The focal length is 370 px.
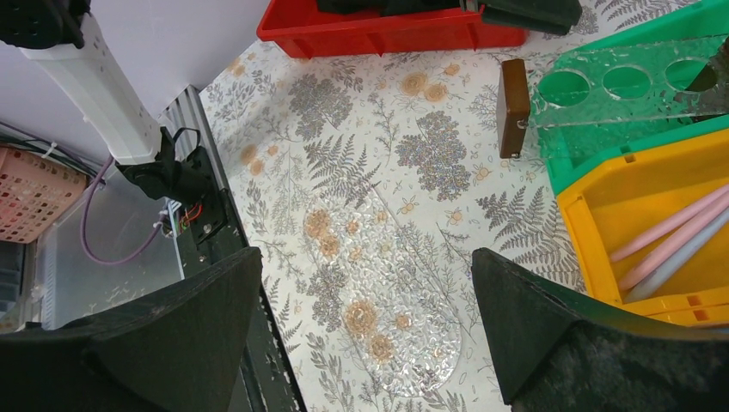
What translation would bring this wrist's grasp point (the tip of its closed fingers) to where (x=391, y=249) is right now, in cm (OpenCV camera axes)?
(2.9, 2.9, 29.9)

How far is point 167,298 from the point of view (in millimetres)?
92

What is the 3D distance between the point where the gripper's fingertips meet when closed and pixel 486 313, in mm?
50

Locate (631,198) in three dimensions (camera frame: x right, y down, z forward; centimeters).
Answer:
(24.7, -1.1, 34.6)

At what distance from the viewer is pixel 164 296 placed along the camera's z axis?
0.306 feet

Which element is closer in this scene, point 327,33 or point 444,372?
point 444,372

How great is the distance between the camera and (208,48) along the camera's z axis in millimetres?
775

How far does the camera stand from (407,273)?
0.43 m

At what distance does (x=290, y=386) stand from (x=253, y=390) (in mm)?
58

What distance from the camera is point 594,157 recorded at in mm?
312

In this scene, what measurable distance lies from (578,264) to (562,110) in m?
0.15

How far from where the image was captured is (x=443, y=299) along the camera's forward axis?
399 millimetres

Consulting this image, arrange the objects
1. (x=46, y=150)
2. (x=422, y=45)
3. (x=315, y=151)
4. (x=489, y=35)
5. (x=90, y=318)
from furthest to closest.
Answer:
1. (x=46, y=150)
2. (x=315, y=151)
3. (x=422, y=45)
4. (x=489, y=35)
5. (x=90, y=318)

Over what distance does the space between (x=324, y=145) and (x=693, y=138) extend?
16.62 inches

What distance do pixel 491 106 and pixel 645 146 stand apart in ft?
0.63

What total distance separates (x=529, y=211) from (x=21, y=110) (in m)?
0.92

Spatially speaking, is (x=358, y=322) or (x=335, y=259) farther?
(x=335, y=259)

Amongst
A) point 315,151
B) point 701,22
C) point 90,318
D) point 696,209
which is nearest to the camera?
point 90,318

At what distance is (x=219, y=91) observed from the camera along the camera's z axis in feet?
2.46

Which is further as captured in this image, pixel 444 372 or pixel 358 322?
pixel 358 322

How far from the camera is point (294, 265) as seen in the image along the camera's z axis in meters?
0.51

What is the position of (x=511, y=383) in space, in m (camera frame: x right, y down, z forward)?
(0.042, 0.051, 0.109)

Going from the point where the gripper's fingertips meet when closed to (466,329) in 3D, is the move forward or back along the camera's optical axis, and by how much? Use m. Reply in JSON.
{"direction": "forward", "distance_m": 0.229}

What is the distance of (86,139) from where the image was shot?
0.81 metres

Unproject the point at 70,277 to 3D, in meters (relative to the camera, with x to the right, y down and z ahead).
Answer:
(-0.616, 0.140, 0.760)

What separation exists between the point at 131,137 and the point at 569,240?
0.54 meters

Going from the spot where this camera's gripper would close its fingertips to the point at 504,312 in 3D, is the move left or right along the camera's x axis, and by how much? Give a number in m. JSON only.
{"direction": "right", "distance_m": 0.043}
